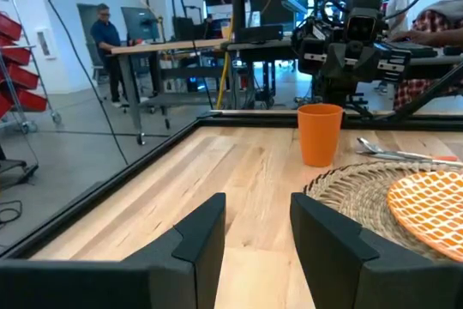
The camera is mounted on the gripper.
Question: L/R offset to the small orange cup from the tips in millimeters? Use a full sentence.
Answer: I need to move sideways to line up with the small orange cup, and the move is 126 millimeters to the right.

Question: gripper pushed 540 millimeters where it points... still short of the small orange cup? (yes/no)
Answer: no

